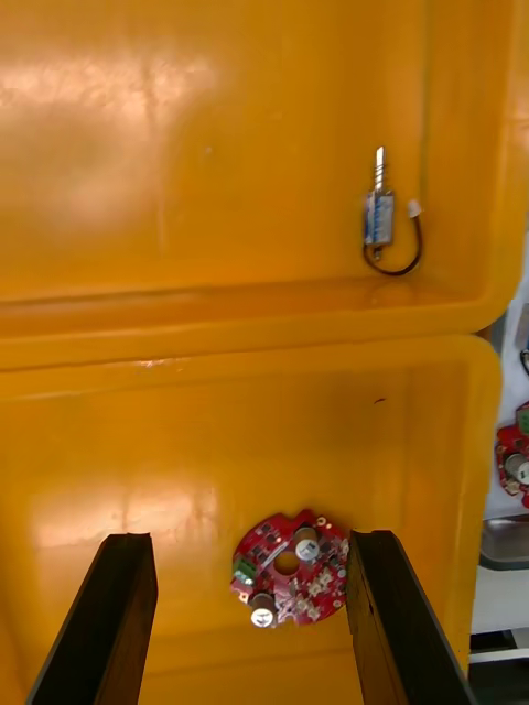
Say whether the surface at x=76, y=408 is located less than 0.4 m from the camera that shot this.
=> Yes
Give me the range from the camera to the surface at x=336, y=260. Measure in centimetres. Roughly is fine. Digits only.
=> 26
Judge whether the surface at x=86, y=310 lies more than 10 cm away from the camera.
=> Yes
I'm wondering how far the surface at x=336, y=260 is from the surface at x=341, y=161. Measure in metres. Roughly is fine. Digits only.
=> 0.06
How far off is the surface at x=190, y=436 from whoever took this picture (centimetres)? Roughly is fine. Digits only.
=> 29
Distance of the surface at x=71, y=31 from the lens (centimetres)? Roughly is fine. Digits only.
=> 22
